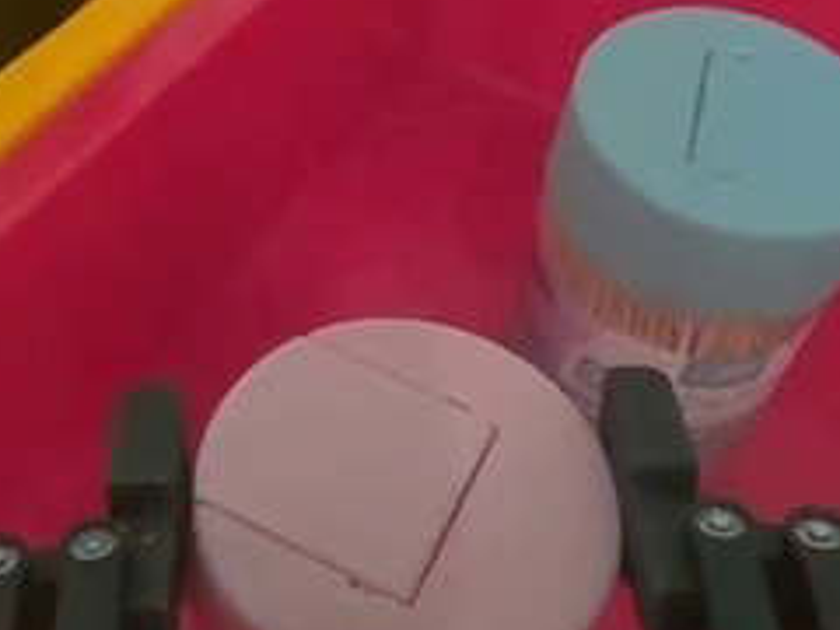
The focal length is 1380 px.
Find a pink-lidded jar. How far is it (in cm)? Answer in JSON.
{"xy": [393, 516], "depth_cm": 15.6}
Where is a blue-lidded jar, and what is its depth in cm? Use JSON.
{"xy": [715, 173], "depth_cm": 19.4}
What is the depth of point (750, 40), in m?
0.21
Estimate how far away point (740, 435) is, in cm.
23.3
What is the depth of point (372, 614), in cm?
15.0
